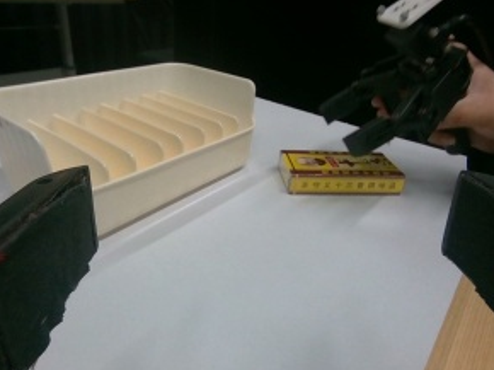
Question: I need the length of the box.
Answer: 4.9 inches

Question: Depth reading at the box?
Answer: 14.7 inches

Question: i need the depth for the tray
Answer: 12.4 inches

